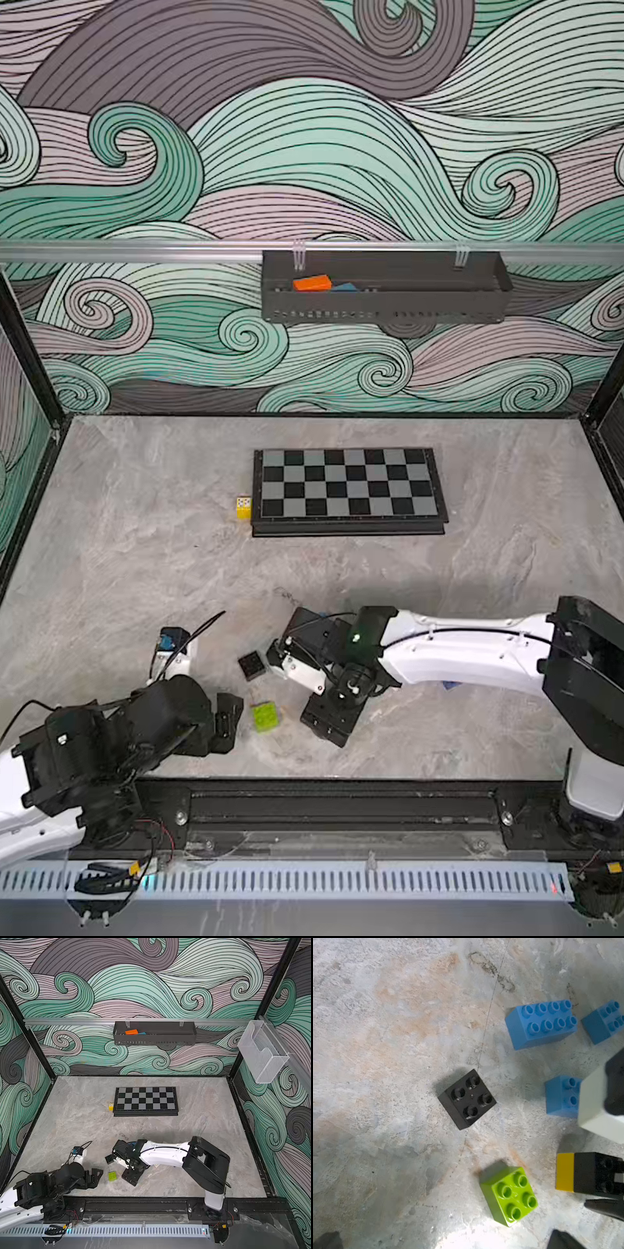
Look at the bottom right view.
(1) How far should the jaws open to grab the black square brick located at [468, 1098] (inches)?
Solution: 1.4
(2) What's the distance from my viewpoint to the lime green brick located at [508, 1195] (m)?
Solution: 0.160
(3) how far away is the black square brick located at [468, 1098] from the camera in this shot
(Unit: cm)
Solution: 16.6
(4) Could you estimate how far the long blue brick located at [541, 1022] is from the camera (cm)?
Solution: 20.1
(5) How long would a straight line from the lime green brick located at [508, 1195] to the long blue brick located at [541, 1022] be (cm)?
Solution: 14.9
